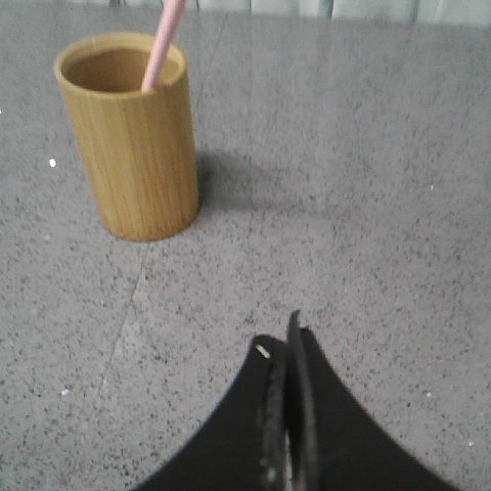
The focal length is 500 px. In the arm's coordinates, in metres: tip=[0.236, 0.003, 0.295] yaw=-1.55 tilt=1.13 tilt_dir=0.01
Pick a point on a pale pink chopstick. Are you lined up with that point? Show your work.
Pale pink chopstick: pixel (163, 46)
Where the gripper would land, going straight down: below the image
Error right in the image ≈ -0.063 m
Error up in the image ≈ 0.207 m
Image right, in the arm's axes = (cos(yaw), sin(yaw)) = (cos(-1.55), sin(-1.55)) = (0.021, -1.000)
Image up, in the arm's axes = (-sin(yaw), cos(yaw)) = (1.000, 0.021)
Move = error right · image right + error up · image up = -0.063 · (0.021, -1.000) + 0.207 · (1.000, 0.021) = (0.206, 0.067) m
New position = tip + move = (0.236, 0.003) + (0.206, 0.067) = (0.442, 0.070) m
Distance to move = √(0.206² + 0.067²) = 0.217 m
Lined up (within 0.02 m)? 0.217 ≥ 0.02, so no
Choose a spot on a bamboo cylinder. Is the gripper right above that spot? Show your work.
Bamboo cylinder: pixel (133, 137)
Where the gripper would land, going straight down: below the image
Error right in the image ≈ -0.091 m
Error up in the image ≈ 0.206 m
Image right, in the arm's axes = (cos(yaw), sin(yaw)) = (cos(-1.55), sin(-1.55)) = (0.021, -1.000)
Image up, in the arm's axes = (-sin(yaw), cos(yaw)) = (1.000, 0.021)
Move = error right · image right + error up · image up = -0.091 · (0.021, -1.000) + 0.206 · (1.000, 0.021) = (0.204, 0.095) m
New position = tip + move = (0.236, 0.003) + (0.204, 0.095) = (0.440, 0.098) m
Distance to move = √(0.204² + 0.095²) = 0.225 m
Lined up (within 0.02 m)? 0.225 ≥ 0.02, so no
